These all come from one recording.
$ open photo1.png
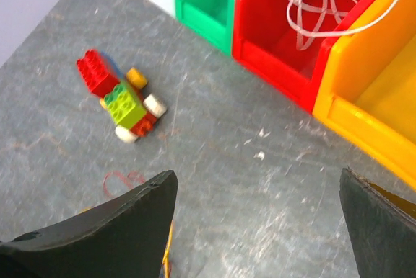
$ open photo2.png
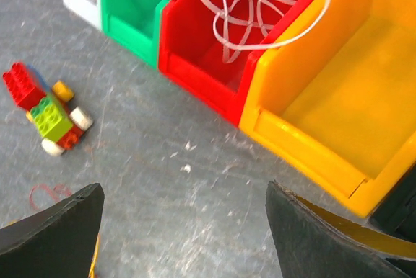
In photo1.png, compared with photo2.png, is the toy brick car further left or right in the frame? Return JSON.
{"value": "right"}
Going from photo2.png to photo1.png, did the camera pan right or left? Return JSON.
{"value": "left"}
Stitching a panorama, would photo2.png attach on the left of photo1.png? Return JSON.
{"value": "no"}
